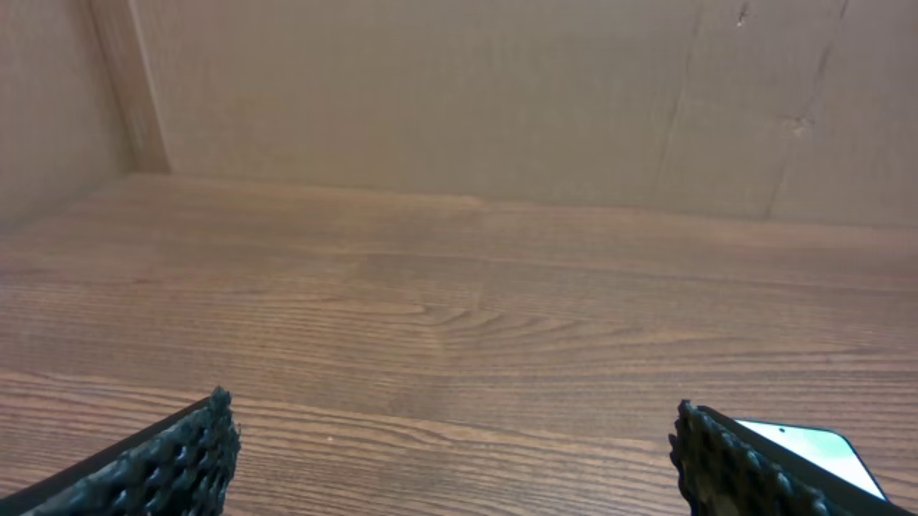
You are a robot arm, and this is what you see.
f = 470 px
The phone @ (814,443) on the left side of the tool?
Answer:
no
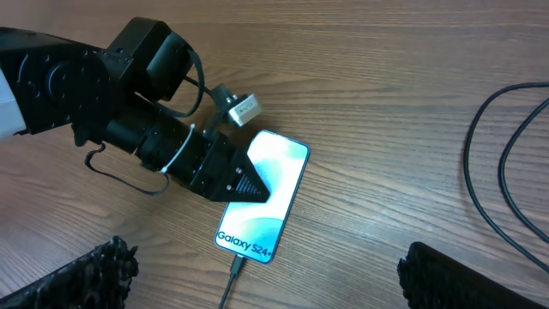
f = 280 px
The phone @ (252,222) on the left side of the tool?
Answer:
yes
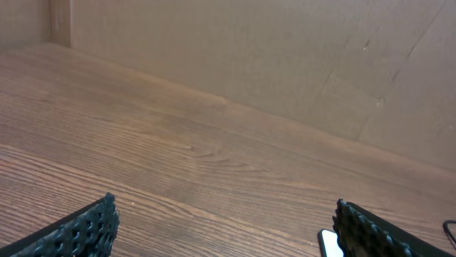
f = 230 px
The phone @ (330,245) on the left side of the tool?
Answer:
no
